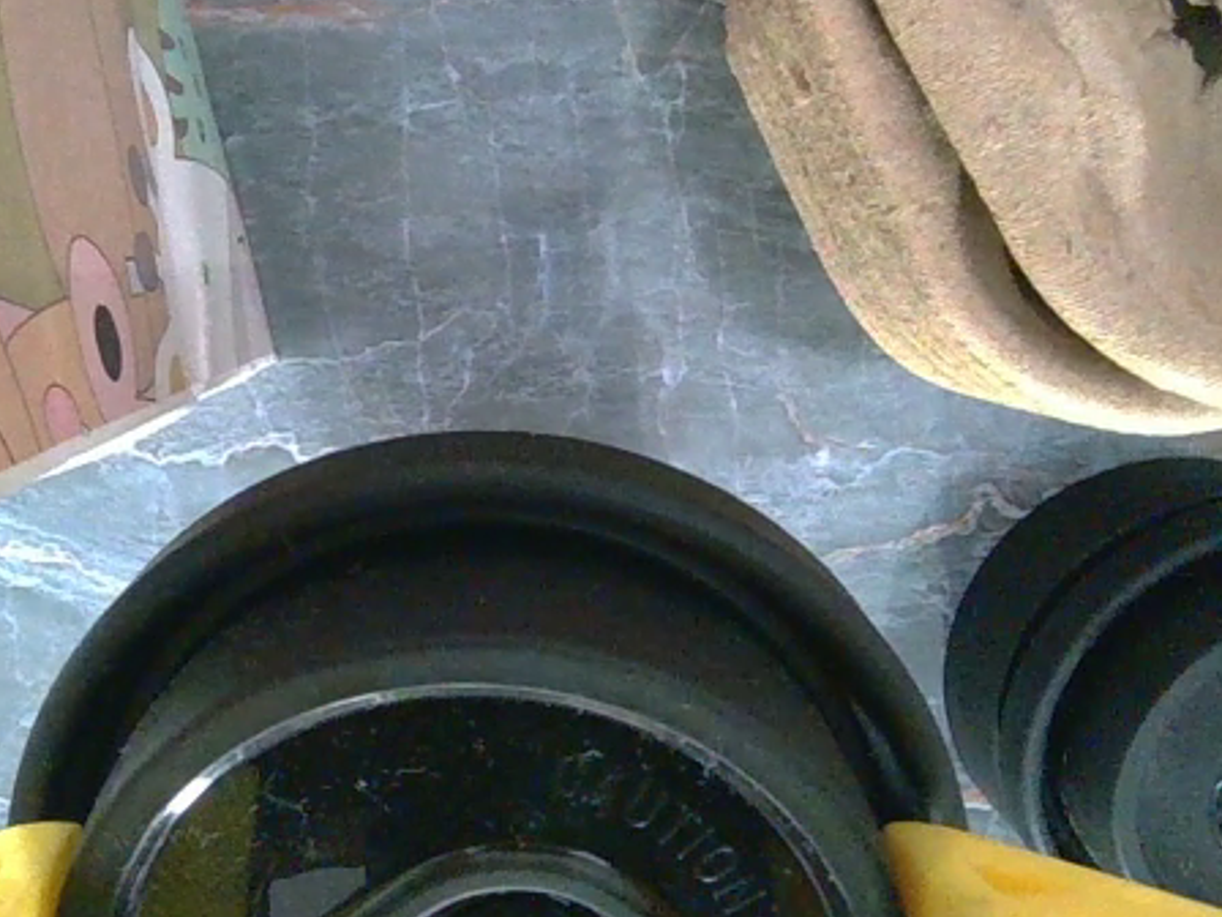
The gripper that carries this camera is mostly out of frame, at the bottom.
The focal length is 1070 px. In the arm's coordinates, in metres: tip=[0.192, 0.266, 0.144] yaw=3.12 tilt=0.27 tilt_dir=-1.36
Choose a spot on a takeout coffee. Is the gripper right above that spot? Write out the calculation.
Takeout coffee: pixel (475, 730)
Spot straight below the gripper: (489, 878)
Offset right in the image ≈ 0.000 m
Offset up in the image ≈ 0.018 m
Image right, in the arm's axes = (cos(yaw), sin(yaw)) = (cos(3.12), sin(3.12)) = (-1.000, 0.022)
Image up, in the arm's axes = (-sin(yaw), cos(yaw)) = (-0.022, -1.000)
Move = offset right × image right + offset up × image up = 0.000 × (-1.000, 0.022) + 0.018 × (-0.022, -1.000) = (0.000, -0.018) m
New position = tip + move = (0.192, 0.266) + (0.000, -0.018) = (0.192, 0.248) m
Length of the move = √(0.000² + (-0.018)²) = 0.018 m
Lined up (within 0.02 m)? 0.018 < 0.02, so yes
